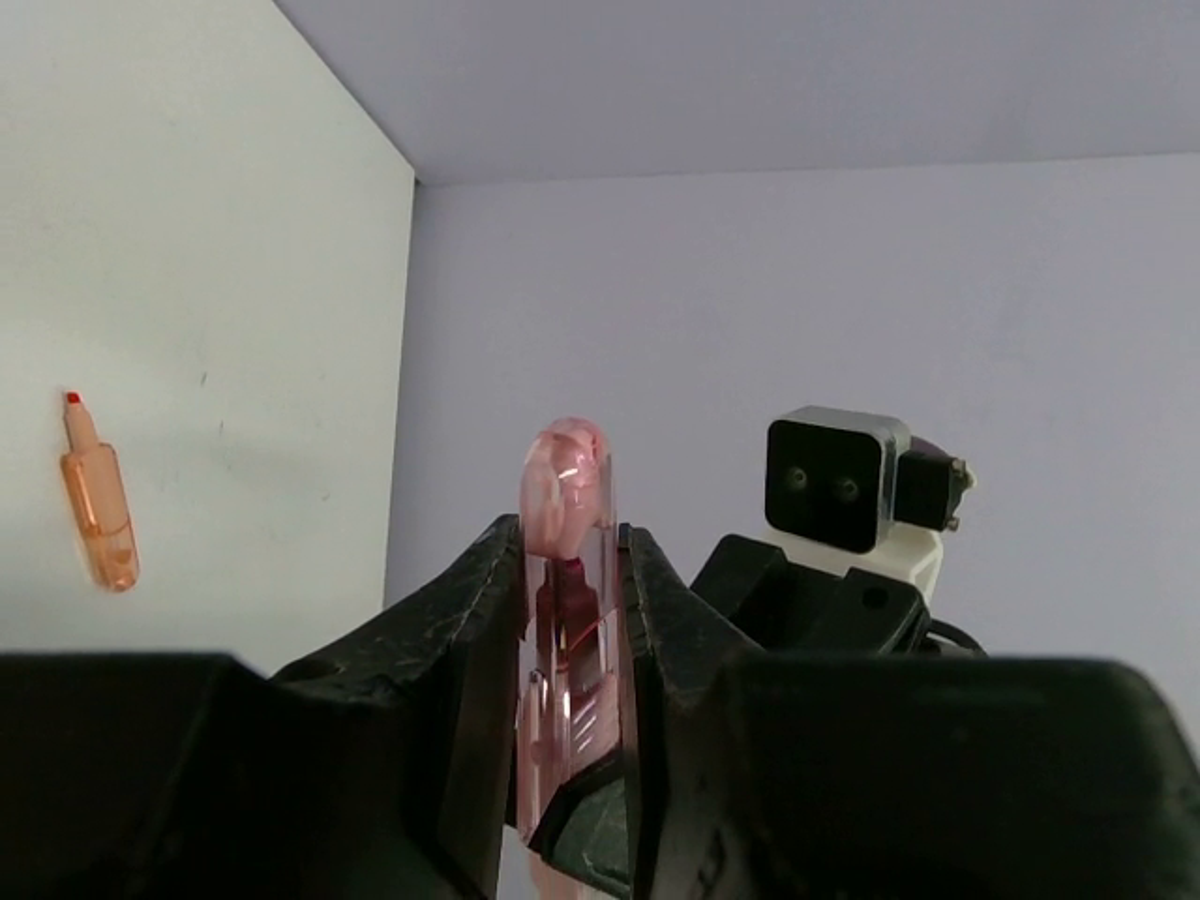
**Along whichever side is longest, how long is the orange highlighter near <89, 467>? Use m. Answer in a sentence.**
Lengthwise, the orange highlighter near <89, 467> comes in at around 0.113 m.

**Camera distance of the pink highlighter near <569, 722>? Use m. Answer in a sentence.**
The pink highlighter near <569, 722> sits 0.133 m from the camera.

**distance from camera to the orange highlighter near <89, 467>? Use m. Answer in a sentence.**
The orange highlighter near <89, 467> is at a depth of 0.386 m.

